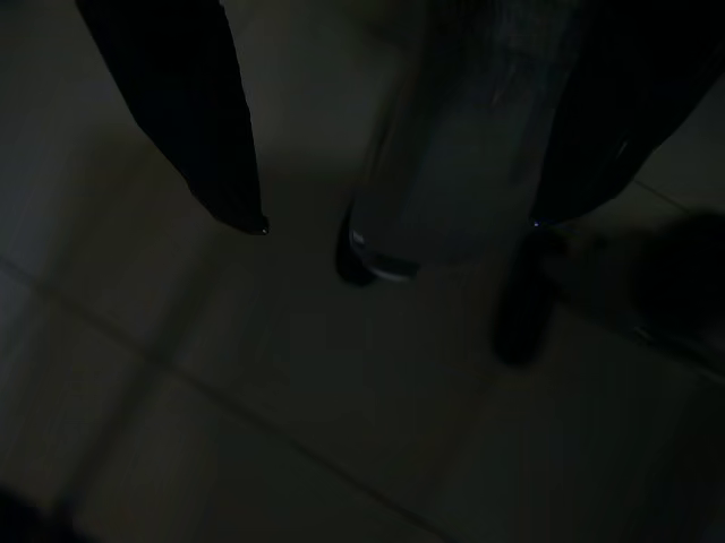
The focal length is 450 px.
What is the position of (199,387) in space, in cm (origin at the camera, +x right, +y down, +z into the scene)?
(-22.5, 15.0, 61.6)

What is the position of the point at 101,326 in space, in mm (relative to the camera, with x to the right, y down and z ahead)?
(-367, 66, 622)

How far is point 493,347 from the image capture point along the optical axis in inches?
24.37

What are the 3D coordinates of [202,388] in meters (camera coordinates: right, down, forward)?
(-0.222, 0.151, 0.616)

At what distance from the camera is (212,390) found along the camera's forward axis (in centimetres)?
61.6

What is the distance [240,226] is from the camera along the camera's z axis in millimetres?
97

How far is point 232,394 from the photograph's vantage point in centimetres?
61.6

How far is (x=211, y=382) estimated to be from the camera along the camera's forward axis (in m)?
0.617

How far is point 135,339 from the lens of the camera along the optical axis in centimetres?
62.0

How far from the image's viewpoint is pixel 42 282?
633 millimetres

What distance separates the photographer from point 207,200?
0.290 ft

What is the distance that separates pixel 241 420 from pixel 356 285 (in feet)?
0.797

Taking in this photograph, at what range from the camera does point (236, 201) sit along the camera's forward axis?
89 mm
